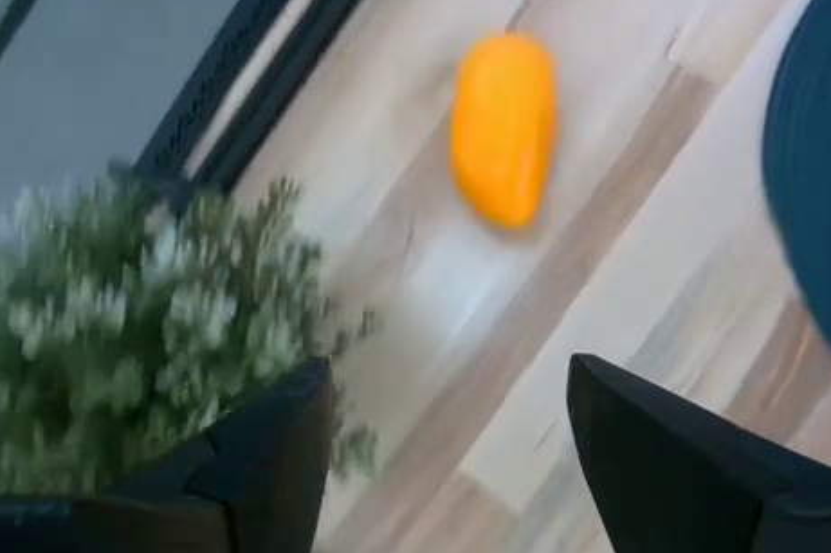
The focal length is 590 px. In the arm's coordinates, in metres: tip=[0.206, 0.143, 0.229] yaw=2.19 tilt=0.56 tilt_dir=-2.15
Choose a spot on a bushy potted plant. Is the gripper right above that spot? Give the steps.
Bushy potted plant: pixel (103, 326)
Where the gripper would land: (506, 380)
Error right in the picture ≈ -0.115 m
Error up in the picture ≈ 0.017 m
Picture right, in the arm's axes = (cos(yaw), sin(yaw)) = (cos(2.19), sin(2.19)) = (-0.580, 0.814)
Picture up, in the arm's axes = (-sin(yaw), cos(yaw)) = (-0.814, -0.580)
Move = error right × picture right + error up × picture up = -0.115 × (-0.580, 0.814) + 0.017 × (-0.814, -0.580) = (0.053, -0.103) m
New position = tip + move = (0.206, 0.143) + (0.053, -0.103) = (0.259, 0.040) m
Length of the move = √(0.053² + (-0.103)²) = 0.116 m
Lined up (within 0.02 m)? 0.116 ≥ 0.02, so no
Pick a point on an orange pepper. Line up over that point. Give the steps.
Orange pepper: pixel (503, 137)
Where the gripper would land: (506, 380)
Error right in the picture ≈ 0.005 m
Error up in the picture ≈ 0.128 m
Picture right, in the arm's axes = (cos(yaw), sin(yaw)) = (cos(2.19), sin(2.19)) = (-0.580, 0.814)
Picture up, in the arm's axes = (-sin(yaw), cos(yaw)) = (-0.814, -0.580)
Move = error right × picture right + error up × picture up = 0.005 × (-0.580, 0.814) + 0.128 × (-0.814, -0.580) = (-0.107, -0.070) m
New position = tip + move = (0.206, 0.143) + (-0.107, -0.070) = (0.099, 0.073) m
Length of the move = √((-0.107)² + (-0.070)²) = 0.128 m
Lined up before the move (within 0.02 m)? 0.128 ≥ 0.02, so no
